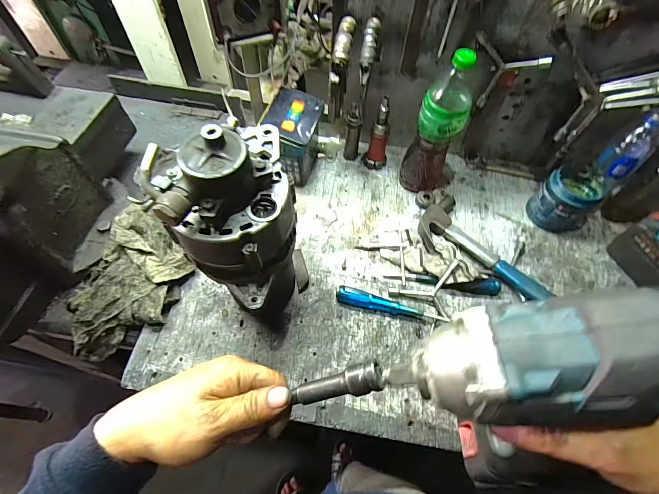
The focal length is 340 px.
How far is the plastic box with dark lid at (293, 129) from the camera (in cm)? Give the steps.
Edges: (307, 93), (295, 185)
Actual size ≈ 18.6 cm
Apparent size = √((307 - 295)² + (185 - 93)²) = 93 px
Distance = focal length · actual size / apparent size = 340 · 18.6 / 93 = 68.0 cm
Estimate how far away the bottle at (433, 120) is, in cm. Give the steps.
Edges: (465, 47), (416, 193)
Actual size ≈ 27.3 cm
Apparent size = √((465 - 416)² + (193 - 47)²) = 154 px
Distance = focal length · actual size / apparent size = 340 · 27.3 / 154 = 60.3 cm
